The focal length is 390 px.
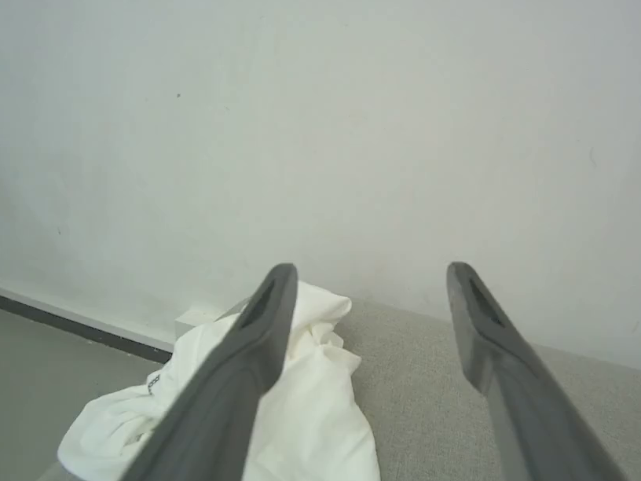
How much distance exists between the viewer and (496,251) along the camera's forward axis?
0.57 m

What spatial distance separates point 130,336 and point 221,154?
543mm

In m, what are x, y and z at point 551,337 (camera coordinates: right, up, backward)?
(0.372, -0.161, -0.583)

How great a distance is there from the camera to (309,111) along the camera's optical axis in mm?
604

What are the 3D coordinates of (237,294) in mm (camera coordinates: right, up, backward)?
(-160, -106, -804)

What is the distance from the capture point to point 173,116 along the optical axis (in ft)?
2.32

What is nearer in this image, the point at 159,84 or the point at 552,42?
the point at 552,42

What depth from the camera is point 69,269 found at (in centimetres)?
97.8

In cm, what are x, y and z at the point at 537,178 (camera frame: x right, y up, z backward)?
(30.6, 8.6, -50.4)

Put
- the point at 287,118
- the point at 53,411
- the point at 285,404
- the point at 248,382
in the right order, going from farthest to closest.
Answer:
the point at 53,411, the point at 287,118, the point at 285,404, the point at 248,382

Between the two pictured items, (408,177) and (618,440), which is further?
(408,177)

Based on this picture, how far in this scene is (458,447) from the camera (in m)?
0.30

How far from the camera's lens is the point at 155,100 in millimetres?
710

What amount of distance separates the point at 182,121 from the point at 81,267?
47.4 cm

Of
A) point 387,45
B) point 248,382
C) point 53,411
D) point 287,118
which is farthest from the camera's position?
point 53,411

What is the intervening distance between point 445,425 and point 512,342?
289 millimetres

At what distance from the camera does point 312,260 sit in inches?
27.79

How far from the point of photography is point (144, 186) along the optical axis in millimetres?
792

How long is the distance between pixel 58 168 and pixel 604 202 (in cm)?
101.0

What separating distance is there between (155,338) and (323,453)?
0.78 meters

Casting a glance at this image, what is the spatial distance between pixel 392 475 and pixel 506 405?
0.852ft

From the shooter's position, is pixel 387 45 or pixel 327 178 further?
pixel 327 178

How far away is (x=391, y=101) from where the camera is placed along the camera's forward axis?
21.55 inches
